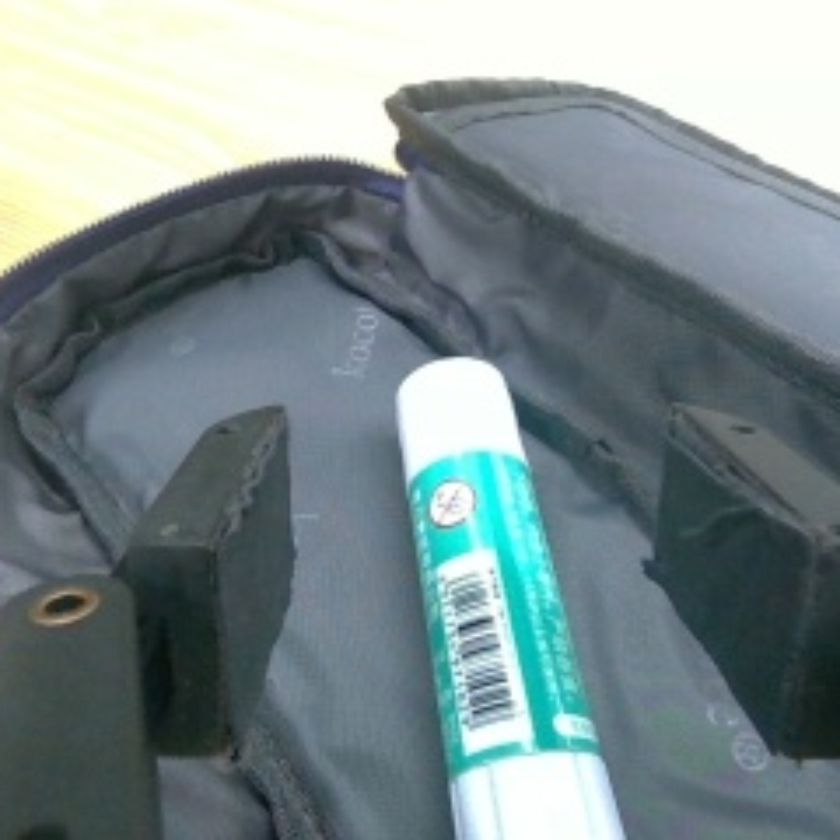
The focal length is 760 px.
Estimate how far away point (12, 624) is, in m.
0.06
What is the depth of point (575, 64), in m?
0.30
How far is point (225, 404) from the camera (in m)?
0.19
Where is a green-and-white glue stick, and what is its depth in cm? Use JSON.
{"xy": [495, 593], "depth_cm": 12.9}
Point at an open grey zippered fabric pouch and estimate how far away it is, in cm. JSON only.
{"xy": [792, 278], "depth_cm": 16.4}
